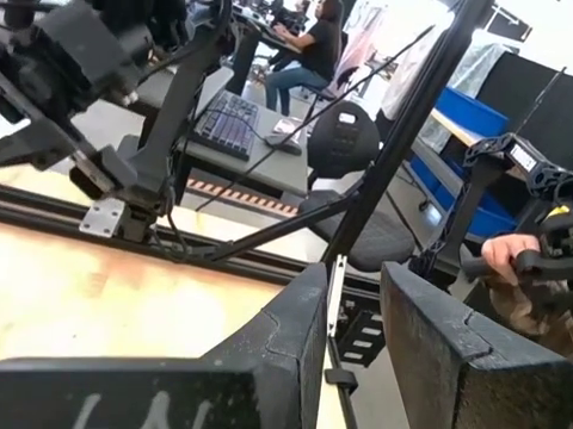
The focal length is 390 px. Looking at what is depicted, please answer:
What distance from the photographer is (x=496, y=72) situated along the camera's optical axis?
341.4 cm

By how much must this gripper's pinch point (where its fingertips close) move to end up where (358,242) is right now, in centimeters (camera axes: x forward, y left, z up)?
(120.0, -22.8, -7.6)

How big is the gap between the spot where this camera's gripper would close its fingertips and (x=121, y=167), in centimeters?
25.9

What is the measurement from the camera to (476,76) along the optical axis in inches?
139.27

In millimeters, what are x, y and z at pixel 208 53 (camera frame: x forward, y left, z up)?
(596, 116, 244)

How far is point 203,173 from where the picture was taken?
0.998 m

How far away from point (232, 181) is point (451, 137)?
2.841 meters

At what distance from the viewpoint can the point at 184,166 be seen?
993 mm

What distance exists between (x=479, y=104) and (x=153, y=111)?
9.621 feet

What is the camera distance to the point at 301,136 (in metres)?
1.328

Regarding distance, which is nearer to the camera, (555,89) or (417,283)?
(417,283)

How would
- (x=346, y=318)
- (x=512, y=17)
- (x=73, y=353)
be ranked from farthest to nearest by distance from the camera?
(x=512, y=17) → (x=346, y=318) → (x=73, y=353)

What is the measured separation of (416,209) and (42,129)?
366.3cm

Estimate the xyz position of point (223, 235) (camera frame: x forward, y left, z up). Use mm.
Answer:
(816, 127, -43)

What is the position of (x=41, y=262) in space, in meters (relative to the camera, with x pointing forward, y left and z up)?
(0.607, 0.364, -0.072)

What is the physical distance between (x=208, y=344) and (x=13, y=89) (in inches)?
16.72

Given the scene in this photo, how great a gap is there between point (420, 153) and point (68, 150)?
3.432m

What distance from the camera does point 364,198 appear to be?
679 millimetres

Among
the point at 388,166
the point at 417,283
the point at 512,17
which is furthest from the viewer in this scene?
the point at 512,17

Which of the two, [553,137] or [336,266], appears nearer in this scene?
[336,266]

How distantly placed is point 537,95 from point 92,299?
345.9 cm

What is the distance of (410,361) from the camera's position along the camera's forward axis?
0.079 meters

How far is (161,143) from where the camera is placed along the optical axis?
0.631 metres

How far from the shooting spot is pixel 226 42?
1.938 feet

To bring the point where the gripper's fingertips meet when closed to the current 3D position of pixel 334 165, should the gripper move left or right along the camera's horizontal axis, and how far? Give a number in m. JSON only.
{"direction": "right", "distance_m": 0.167}

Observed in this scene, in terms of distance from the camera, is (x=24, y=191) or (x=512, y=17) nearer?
(x=24, y=191)

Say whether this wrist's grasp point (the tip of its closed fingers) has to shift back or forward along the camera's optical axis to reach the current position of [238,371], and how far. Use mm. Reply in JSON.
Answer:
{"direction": "back", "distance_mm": 73}
